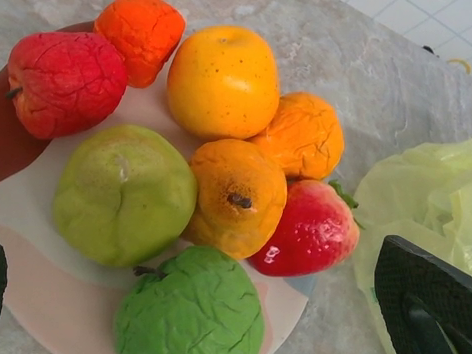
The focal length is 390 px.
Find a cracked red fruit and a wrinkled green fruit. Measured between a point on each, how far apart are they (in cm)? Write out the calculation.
Cracked red fruit: at (68, 77), depth ≈ 19.7 cm
Wrinkled green fruit: at (192, 311), depth ≈ 16.8 cm
Difference across the image ≈ 12.1 cm
Depth difference = 19.7 - 16.8 = 2.9 cm
Straight-line distance = √(difference across the image² + depth difference²) = √(12.1² + 2.9²) = 12.4 cm
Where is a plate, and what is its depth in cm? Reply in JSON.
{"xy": [61, 296], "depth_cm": 19.9}
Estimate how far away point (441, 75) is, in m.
0.606
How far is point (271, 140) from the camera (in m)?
0.273
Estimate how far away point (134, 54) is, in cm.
24.4
